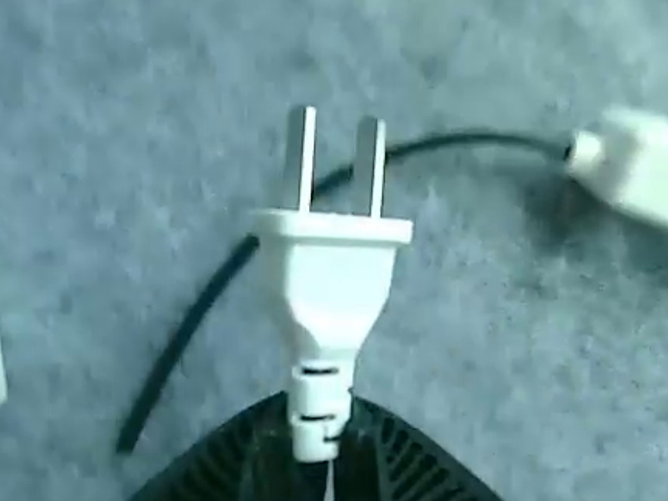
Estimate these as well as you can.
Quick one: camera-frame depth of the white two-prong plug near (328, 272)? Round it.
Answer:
11 cm.
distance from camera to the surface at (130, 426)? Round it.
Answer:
15 cm.
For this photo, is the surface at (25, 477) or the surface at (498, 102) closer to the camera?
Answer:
The surface at (25, 477).
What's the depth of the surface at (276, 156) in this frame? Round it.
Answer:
16 cm.
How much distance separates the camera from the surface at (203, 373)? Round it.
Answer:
15 cm.
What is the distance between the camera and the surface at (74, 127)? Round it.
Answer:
15 cm.
